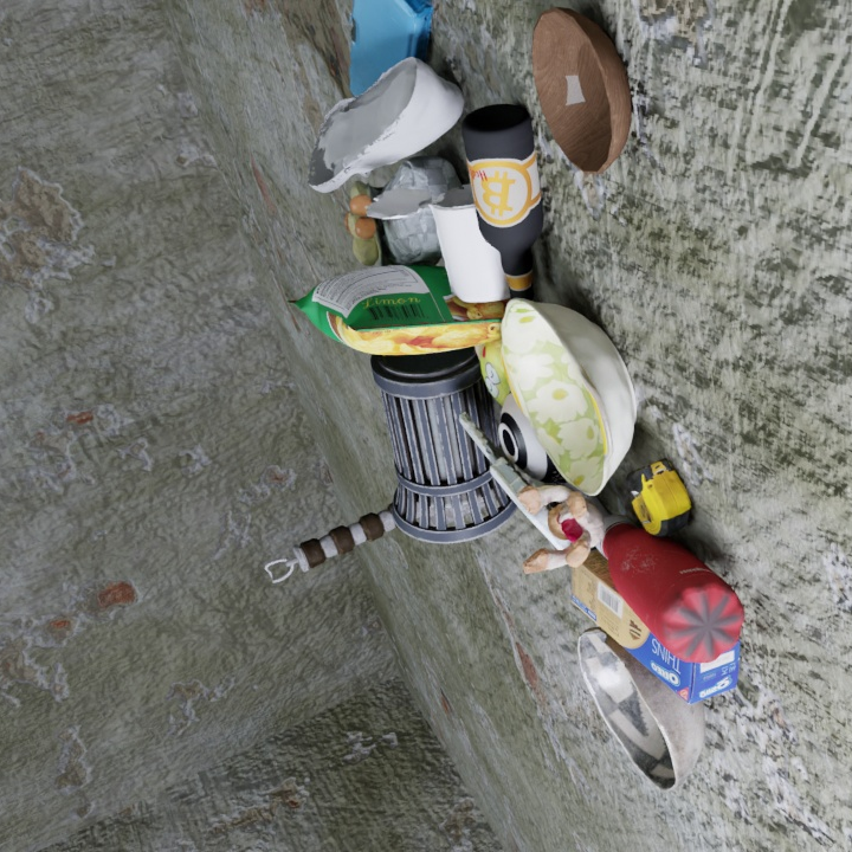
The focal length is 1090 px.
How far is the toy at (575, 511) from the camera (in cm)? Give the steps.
Edge pixels: (548, 485), (548, 570)
Real span across the line of sight ≈ 8.2 cm
Span in the image = 570 - 485 = 85 px
Depth = focal length * real span / span in the image = 1090 * 8.2 / 85 = 105.2 cm
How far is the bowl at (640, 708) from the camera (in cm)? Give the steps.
Edge pixels: (577, 649), (703, 743)
Real span across the line of sight ≈ 15.9 cm
Span in the image = sqrt((703 - 577)^2 + (743 - 649)^2) = 157 px
Depth = focal length * real span / span in the image = 1090 * 15.9 / 157 = 110.4 cm
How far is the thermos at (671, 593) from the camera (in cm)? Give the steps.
Edge pixels: (609, 526), (731, 650)
Real span across the line of sight ≈ 15.7 cm
Span in the image = sqrt((731 - 609)^2 + (650 - 526)^2) = 174 px
Depth = focal length * real span / span in the image = 1090 * 15.7 / 174 = 98.4 cm
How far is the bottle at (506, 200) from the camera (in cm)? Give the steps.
Edge pixels: (492, 105), (526, 297)
Real span across the line of sight ≈ 17.4 cm
Span in the image = sqrt((526 - 492)^2 + (297 - 105)^2) = 195 px
Depth = focal length * real span / span in the image = 1090 * 17.4 / 195 = 97.3 cm
